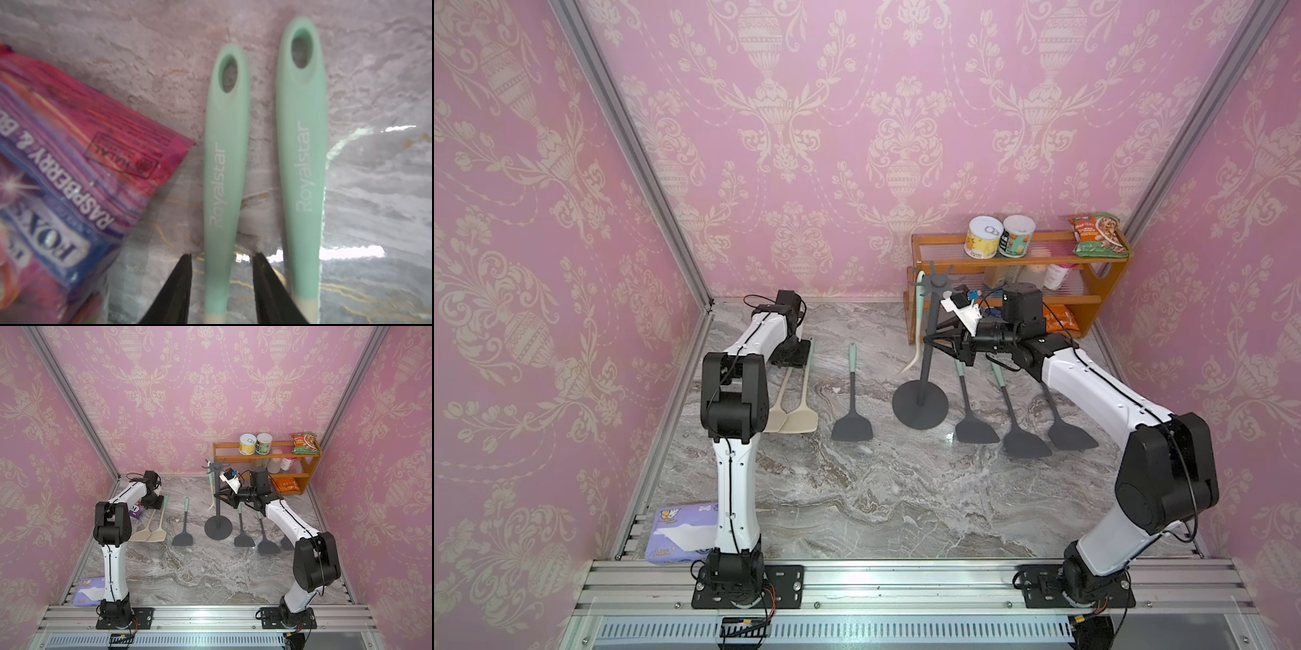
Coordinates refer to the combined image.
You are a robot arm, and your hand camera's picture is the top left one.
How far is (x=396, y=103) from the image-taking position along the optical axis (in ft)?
0.241

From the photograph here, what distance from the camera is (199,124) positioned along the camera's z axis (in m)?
0.086

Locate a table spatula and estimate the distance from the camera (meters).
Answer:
[225, 168], 0.077 meters

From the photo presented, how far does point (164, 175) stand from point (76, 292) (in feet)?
0.152

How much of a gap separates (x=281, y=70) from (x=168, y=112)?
52 millimetres

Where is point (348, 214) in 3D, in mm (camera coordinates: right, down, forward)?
(65, 24, 87)

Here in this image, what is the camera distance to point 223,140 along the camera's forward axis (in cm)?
7.4

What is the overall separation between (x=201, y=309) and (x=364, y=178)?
11.2 centimetres

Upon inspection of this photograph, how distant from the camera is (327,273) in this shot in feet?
0.312

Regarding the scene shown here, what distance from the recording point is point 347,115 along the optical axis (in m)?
0.077

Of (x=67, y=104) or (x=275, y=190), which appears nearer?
(x=67, y=104)

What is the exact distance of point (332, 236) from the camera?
0.296 ft

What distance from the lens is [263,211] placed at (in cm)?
9.2

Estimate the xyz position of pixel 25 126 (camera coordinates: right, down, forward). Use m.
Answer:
(-0.058, -0.010, 0.057)

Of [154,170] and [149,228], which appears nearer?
[154,170]

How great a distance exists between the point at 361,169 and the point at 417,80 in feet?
0.129

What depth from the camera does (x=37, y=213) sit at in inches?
2.28

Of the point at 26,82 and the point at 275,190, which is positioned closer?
the point at 26,82
